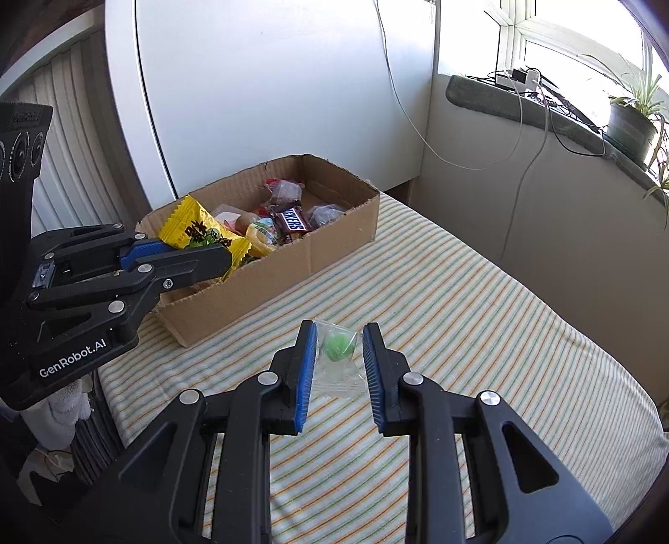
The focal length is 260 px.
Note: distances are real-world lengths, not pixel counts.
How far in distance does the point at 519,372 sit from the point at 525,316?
7.0cm

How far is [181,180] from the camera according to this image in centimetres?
30.0

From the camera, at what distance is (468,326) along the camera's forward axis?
0.721 ft

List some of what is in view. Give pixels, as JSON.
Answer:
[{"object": "clear-wrapped green candy", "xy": [338, 346]}]

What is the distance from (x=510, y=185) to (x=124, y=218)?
0.813m

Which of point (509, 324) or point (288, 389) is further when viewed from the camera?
point (509, 324)

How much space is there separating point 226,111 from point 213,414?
35.8cm

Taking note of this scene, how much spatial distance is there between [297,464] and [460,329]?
183mm

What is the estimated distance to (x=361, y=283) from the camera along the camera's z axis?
0.856ft

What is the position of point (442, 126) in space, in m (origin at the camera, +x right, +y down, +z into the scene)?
(0.271, -0.352, 0.551)

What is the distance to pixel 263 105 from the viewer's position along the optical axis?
31.6cm

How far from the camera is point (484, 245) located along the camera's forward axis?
1.993 feet

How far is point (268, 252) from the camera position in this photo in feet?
0.790

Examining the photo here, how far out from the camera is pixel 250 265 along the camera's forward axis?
0.194m

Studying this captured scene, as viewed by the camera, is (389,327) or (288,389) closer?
(288,389)

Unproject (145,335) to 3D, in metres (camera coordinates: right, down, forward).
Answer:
(-0.201, 0.075, 0.207)

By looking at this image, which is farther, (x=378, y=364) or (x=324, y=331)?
(x=324, y=331)

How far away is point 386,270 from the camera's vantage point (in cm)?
27.3
